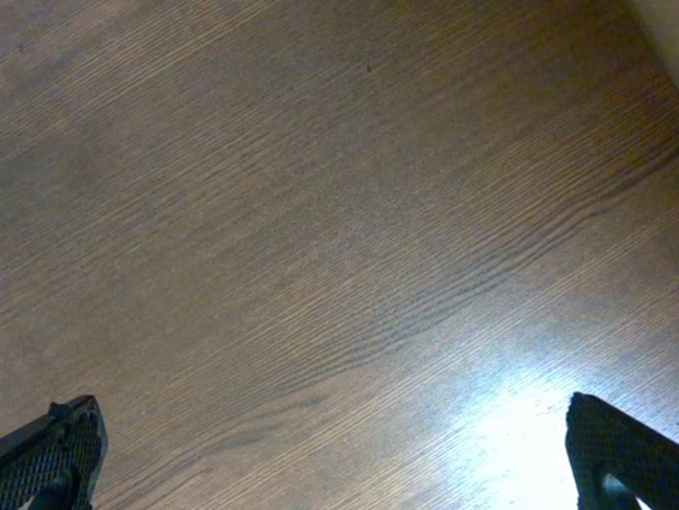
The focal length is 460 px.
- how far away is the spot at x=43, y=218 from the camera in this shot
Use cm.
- Around 33 cm.
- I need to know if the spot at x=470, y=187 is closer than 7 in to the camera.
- No.
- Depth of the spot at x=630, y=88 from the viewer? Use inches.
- Around 15 in.
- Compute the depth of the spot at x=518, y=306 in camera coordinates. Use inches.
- Around 14 in.
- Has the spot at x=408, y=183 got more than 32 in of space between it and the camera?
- No.
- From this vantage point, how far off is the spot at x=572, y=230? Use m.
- Around 0.36 m.
